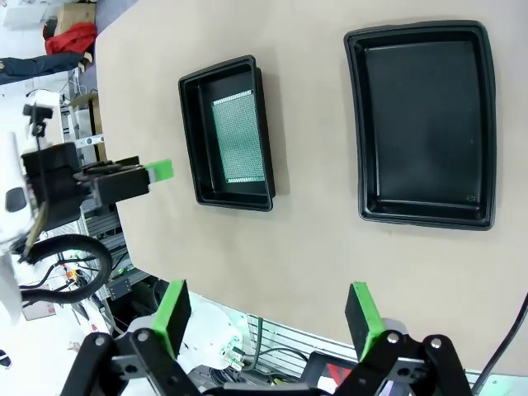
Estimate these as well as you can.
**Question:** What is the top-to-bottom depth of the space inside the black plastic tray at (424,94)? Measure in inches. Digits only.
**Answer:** 1.2

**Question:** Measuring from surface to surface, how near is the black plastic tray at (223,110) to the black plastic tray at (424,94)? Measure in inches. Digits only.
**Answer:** 4.2

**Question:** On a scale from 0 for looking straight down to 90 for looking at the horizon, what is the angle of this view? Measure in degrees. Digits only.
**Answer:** 39

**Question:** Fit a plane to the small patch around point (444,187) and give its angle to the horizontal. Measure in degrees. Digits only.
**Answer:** 1

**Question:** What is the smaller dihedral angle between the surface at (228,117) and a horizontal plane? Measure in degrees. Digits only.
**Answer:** 1

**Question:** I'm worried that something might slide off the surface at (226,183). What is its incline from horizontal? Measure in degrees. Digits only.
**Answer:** 1

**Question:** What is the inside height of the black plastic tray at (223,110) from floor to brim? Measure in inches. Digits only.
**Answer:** 1.2

